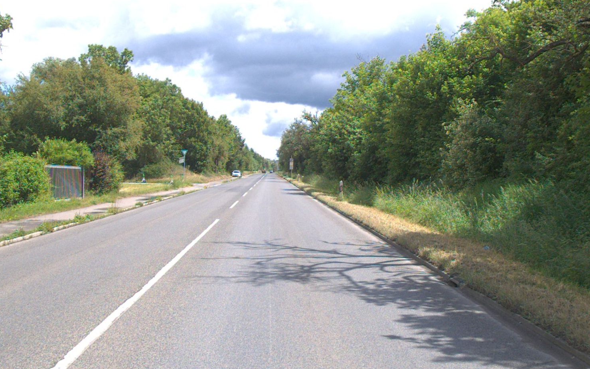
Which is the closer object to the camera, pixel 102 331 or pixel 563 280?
pixel 102 331

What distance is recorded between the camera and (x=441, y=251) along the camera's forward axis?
10.9m

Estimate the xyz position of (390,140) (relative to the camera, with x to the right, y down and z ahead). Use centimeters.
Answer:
(512, -225, 3451)

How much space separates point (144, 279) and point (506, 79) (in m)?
19.2

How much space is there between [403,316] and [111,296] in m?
3.53

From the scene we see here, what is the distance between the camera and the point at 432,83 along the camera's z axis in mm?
28447

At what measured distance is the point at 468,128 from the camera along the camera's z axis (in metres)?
23.7

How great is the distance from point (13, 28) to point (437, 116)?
18.4m

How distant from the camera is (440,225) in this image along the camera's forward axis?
17046mm

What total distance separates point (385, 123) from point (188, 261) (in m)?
26.2

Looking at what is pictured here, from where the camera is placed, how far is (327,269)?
10170 millimetres

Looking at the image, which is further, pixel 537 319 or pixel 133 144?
pixel 133 144

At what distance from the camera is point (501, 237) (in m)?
13.2

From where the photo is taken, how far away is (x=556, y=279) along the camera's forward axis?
9.17 m

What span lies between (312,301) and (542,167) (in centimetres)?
1314

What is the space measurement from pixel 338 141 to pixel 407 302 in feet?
116

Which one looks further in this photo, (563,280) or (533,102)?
(533,102)

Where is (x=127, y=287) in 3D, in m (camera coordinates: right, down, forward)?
(-2.20, 1.30, 8.48)

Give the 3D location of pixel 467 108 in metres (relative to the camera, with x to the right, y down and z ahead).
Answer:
(6.66, -2.81, 24.95)

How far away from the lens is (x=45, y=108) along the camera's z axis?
35.3 metres

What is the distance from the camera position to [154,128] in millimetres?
78373

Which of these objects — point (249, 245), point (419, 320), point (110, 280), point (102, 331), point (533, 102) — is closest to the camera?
point (102, 331)

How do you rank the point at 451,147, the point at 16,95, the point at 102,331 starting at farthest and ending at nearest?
the point at 16,95
the point at 451,147
the point at 102,331
